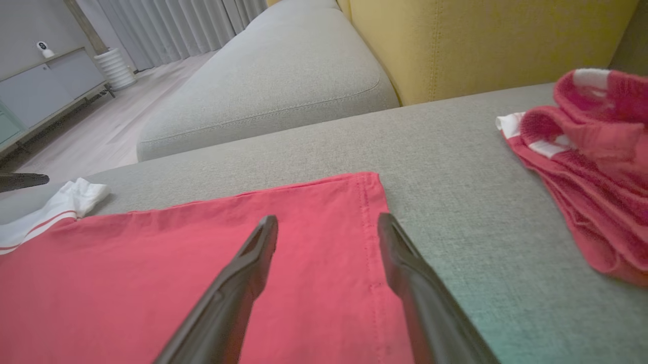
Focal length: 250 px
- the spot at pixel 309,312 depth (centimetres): 12
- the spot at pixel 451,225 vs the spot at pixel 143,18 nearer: spot at pixel 451,225
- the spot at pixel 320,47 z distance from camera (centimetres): 61
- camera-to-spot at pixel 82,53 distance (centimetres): 226
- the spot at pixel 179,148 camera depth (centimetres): 49
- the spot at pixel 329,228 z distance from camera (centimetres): 16
